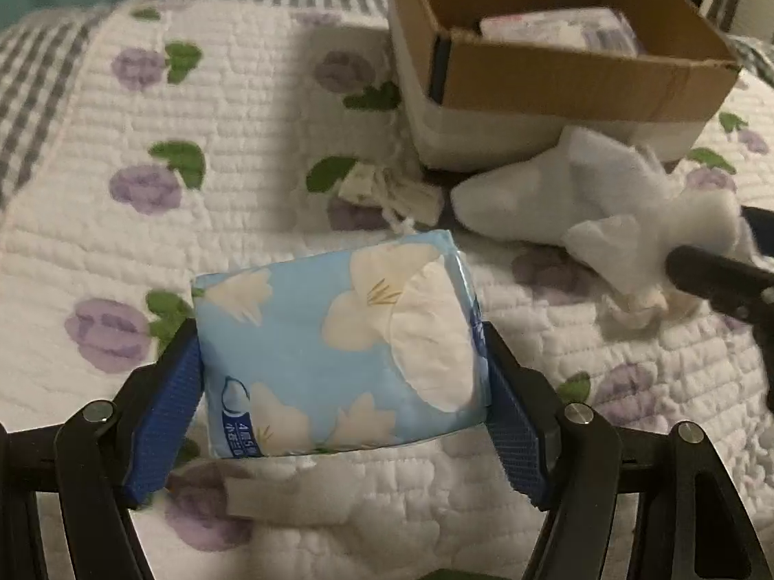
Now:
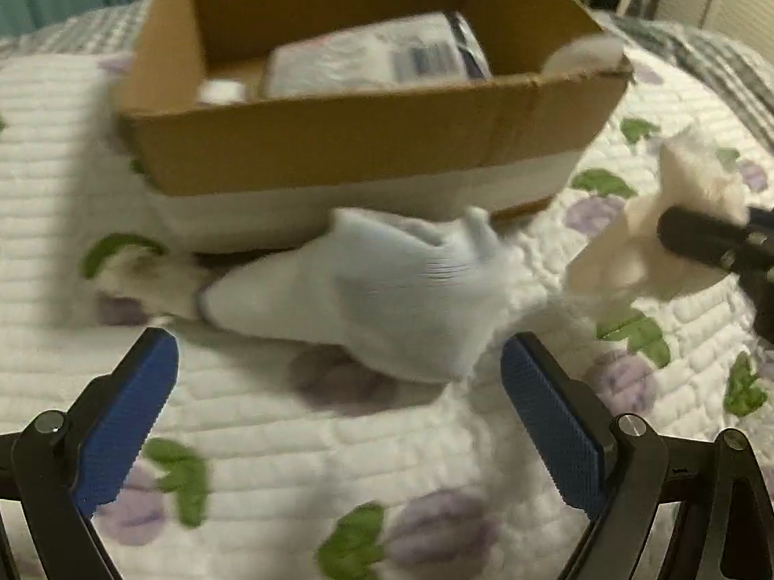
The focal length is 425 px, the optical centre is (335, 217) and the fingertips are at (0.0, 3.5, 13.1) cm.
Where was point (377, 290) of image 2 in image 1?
[604, 197]
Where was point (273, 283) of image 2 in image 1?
[514, 187]
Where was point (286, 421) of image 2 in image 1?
[513, 308]
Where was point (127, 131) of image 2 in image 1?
[445, 48]
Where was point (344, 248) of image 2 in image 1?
[578, 160]
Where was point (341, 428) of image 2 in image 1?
[553, 314]
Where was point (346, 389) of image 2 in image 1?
[555, 285]
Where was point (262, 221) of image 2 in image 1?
[492, 143]
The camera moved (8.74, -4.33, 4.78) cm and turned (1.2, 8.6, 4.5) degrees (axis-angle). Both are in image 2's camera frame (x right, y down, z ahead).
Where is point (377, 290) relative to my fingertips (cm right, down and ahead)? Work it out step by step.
Same point in image 1: (604, 197)
Lens distortion: too large to triangulate
Estimated depth ≈ 15.1 cm
Right of the camera = (x − centre x) × depth ÷ focal length = (377 − 335) × 15.1 ÷ 425 = 1.5 cm
Down from the camera = (y − centre y) × depth ÷ focal length = (290 − 217) × 15.1 ÷ 425 = 2.6 cm
From the fingertips = (right, down, depth) − fingertips = (1.5, 2.6, 15.1) − (0.0, 3.5, 13.1) = (1.5, -0.9, 2.0) cm
Between the fingers? no
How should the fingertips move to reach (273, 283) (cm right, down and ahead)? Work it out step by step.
Same point in image 1: (514, 187)
Lens distortion: too large to triangulate
Estimated depth ≈ 17.4 cm
Right of the camera = (x − centre x) × depth ÷ focal length = (273 − 335) × 17.4 ÷ 425 = -2.5 cm
Down from the camera = (y − centre y) × depth ÷ focal length = (283 − 217) × 17.4 ÷ 425 = 2.7 cm
From the fingertips = (right, down, depth) − fingertips = (-2.5, 2.7, 17.4) − (0.0, 3.5, 13.1) = (-2.5, -0.8, 4.3) cm
Between the fingers? no
